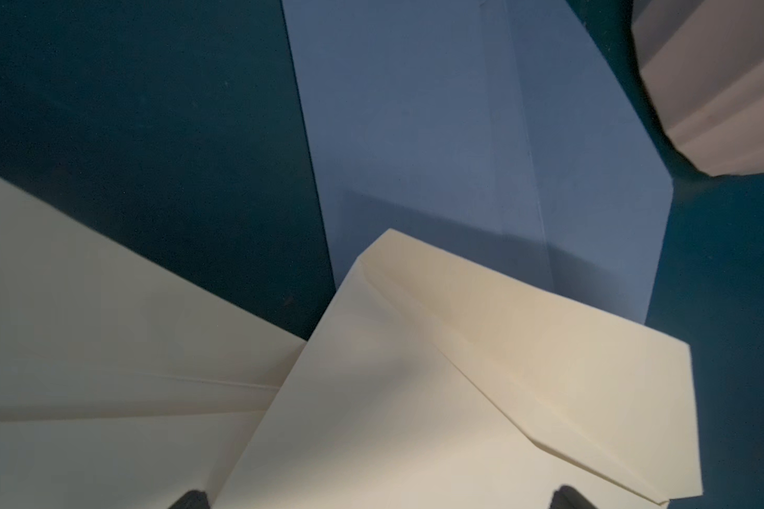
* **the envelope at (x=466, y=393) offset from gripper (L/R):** 36 millimeters to the right
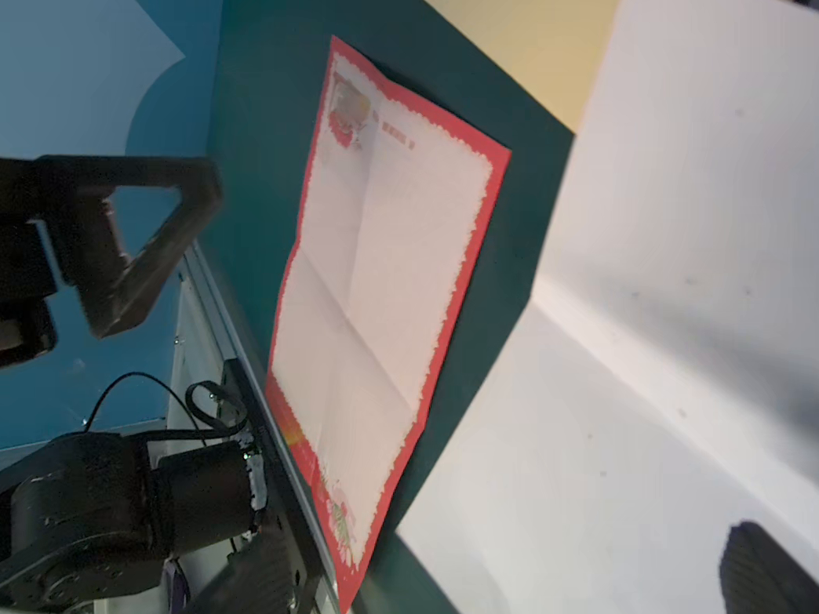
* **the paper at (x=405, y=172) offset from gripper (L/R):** 39 millimeters to the left
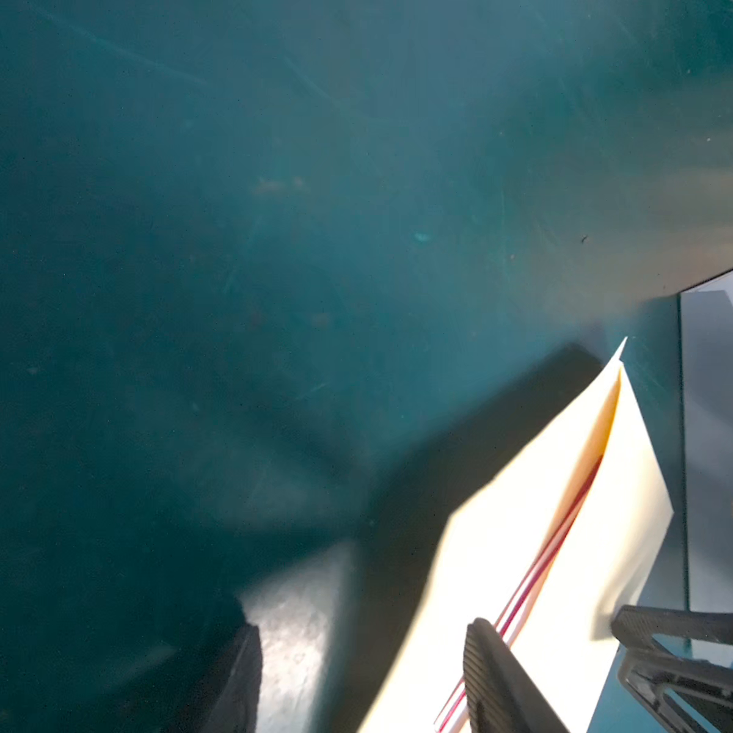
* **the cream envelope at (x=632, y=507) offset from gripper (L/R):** 127 millimeters to the right
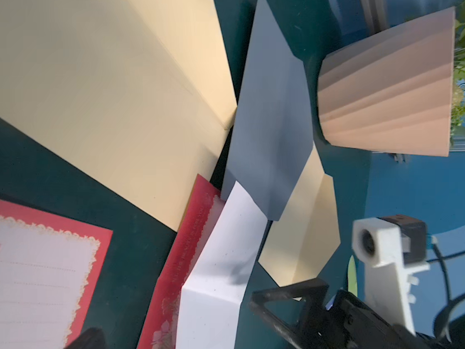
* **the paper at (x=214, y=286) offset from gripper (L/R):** 29 millimeters to the left
